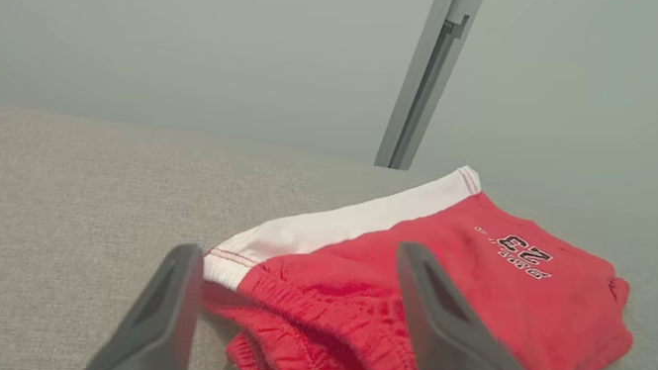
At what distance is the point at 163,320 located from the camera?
0.078m

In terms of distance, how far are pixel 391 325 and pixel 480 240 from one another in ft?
0.543

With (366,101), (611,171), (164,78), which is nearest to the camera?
(164,78)

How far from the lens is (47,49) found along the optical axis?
621 mm

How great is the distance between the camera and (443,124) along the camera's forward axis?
0.817 metres

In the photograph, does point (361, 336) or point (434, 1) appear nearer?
point (361, 336)

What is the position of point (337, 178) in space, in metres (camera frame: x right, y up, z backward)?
(0.007, 0.005, -0.427)

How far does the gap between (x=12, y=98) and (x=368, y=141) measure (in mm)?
513

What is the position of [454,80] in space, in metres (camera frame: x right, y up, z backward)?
(0.194, 0.162, -0.783)

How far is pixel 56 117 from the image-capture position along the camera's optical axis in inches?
15.63

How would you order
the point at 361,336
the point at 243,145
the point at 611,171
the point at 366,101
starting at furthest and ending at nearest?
the point at 611,171
the point at 366,101
the point at 243,145
the point at 361,336

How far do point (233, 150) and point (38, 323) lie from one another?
24.5 cm

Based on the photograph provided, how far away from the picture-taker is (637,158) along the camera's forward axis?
3.015 feet

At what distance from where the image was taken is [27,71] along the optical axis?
627 millimetres

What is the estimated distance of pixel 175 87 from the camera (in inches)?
26.85

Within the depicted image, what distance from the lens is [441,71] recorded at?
2.530ft

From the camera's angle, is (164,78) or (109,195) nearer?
(109,195)

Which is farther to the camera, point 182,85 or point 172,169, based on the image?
point 182,85

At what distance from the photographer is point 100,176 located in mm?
323

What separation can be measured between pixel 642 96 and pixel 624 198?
0.685 ft

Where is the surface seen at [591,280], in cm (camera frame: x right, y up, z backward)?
(17.2, -6.3, -32.2)

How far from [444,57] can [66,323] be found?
0.676 meters

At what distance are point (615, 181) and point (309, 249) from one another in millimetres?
873
